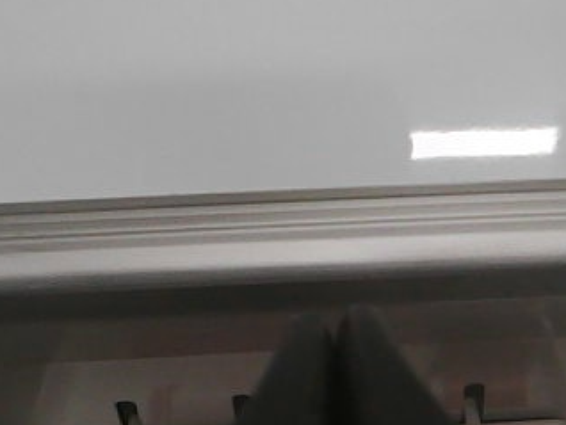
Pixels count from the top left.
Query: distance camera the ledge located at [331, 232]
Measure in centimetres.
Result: 20.2 centimetres.
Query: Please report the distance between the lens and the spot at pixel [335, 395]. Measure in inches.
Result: 3.7 inches.
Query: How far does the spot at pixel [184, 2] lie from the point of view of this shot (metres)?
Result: 0.199 metres.
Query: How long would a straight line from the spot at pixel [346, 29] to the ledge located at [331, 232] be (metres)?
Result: 0.047 metres.
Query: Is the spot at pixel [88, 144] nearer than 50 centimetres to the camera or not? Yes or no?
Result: Yes.
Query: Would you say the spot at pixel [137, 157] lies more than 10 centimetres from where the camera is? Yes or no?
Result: Yes.
